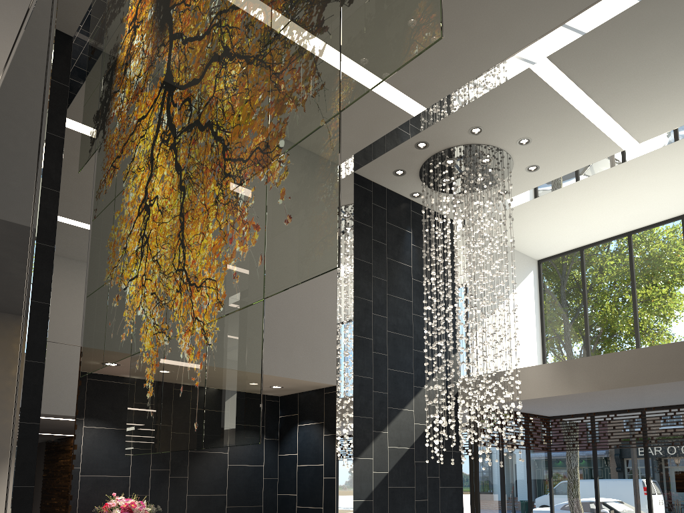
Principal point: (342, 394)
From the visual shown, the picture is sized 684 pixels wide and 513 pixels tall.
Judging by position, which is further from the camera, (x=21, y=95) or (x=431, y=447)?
(x=431, y=447)

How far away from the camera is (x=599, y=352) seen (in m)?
10.3

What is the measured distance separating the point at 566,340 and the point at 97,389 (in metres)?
8.22

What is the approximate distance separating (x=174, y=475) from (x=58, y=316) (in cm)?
266

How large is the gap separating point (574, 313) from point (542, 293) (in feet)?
2.72

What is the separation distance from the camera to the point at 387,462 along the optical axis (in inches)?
316

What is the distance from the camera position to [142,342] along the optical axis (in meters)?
3.15

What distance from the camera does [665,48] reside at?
5.89 metres

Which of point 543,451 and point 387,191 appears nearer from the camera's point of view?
point 387,191

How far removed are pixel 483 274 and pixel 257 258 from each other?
5.92 metres

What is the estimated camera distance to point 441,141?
750 centimetres

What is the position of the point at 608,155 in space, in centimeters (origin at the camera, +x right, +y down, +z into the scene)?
(361, -325, 780)

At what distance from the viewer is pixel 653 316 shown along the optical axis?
31.8 feet

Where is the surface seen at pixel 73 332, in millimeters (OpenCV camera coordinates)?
(-2545, -594, 5466)

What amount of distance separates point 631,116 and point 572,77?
119 cm

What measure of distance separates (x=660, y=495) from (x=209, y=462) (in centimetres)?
715

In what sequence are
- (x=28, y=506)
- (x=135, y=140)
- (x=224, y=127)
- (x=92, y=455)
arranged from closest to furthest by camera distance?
1. (x=224, y=127)
2. (x=135, y=140)
3. (x=28, y=506)
4. (x=92, y=455)

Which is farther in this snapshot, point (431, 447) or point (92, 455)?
point (431, 447)

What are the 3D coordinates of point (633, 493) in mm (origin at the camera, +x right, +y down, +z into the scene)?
(4879, 1658, 9639)

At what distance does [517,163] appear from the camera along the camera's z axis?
8025 mm

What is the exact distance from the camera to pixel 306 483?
25.7 feet

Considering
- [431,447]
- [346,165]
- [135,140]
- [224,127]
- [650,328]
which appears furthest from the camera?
[650,328]

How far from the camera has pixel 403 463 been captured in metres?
8.25
